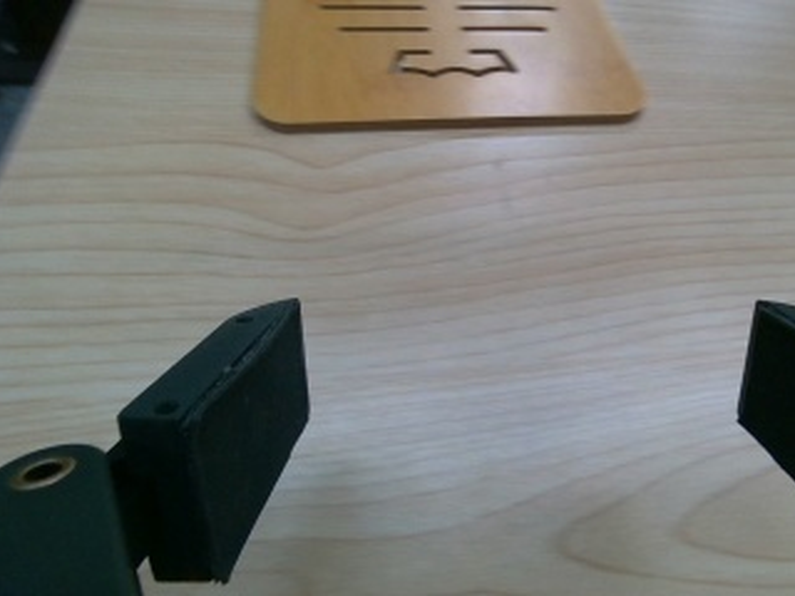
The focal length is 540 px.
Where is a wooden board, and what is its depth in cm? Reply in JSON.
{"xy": [376, 60], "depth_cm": 19.7}
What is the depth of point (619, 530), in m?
0.12
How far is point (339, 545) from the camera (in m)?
0.12
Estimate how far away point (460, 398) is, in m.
0.14
